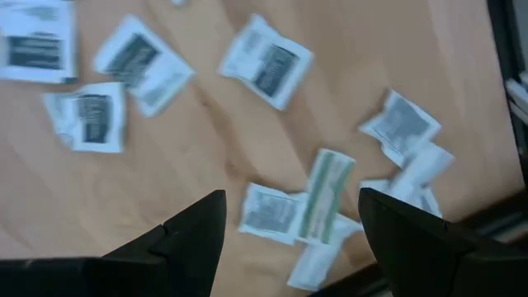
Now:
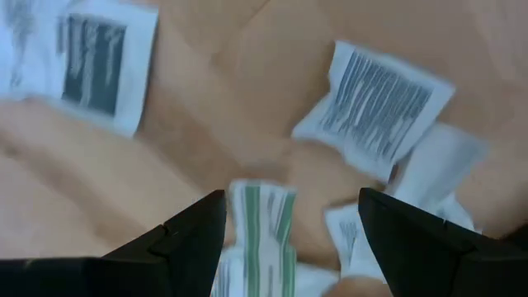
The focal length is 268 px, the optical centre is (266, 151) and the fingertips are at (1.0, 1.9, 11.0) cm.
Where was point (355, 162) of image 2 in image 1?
[387, 152]
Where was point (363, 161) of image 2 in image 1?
[391, 152]
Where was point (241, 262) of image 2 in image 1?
[305, 204]
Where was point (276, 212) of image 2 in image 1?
[339, 172]
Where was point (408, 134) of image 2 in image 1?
[415, 143]
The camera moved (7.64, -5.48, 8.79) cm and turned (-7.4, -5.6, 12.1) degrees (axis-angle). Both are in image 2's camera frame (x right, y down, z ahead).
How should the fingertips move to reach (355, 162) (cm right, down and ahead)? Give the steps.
Same point in image 1: (387, 152)
Lens distortion: small
With the camera's turn undone = (387, 152) rotated by (7.4, 5.6, -12.1) degrees = (416, 86)
Disparity in y = 86 - 162 = -76 px
Pixels from centre = 86 - 151 = -65 px
Depth = (focal length × move down - pixels from centre × move ahead) / disparity = (268 × (-5.48) - (-65) × 8.79) / (-76) = (-1468.64 - (-571.35)) / (-76) = -897.29 / (-76) = 11.8 cm
Right of the camera = (x - centre x) × depth / focal length = (355 - 266) × 11.8 / 268 = 3.9 cm
Down from the camera = (y - centre y) × depth / focal length = (162 - 151) × 11.8 / 268 = 0.5 cm
From the fingertips = (right, down, depth) - fingertips = (3.9, 0.5, 11.8) - (1.0, 1.9, 11.0) = (2.9, -1.4, 0.8) cm
Between the fingers? maybe
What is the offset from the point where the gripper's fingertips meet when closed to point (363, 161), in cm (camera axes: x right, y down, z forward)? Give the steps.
Same point in image 1: (391, 152)
Lens distortion: small
With the camera's turn undone = (391, 152) rotated by (7.4, 5.6, -12.1) degrees = (420, 86)
Disparity in y = 86 - 161 = -75 px
Pixels from centre = 86 - 151 = -65 px
Depth = (focal length × move down - pixels from centre × move ahead) / disparity = (268 × (-5.48) - (-65) × 8.79) / (-75) = (-1468.64 - (-571.35)) / (-75) = -897.29 / (-75) = 12.0 cm
Right of the camera = (x - centre x) × depth / focal length = (363 - 266) × 12.0 / 268 = 4.3 cm
Down from the camera = (y - centre y) × depth / focal length = (161 - 151) × 12.0 / 268 = 0.4 cm
From the fingertips = (right, down, depth) - fingertips = (4.3, 0.4, 12.0) - (1.0, 1.9, 11.0) = (3.3, -1.5, 1.0) cm
Between the fingers? maybe
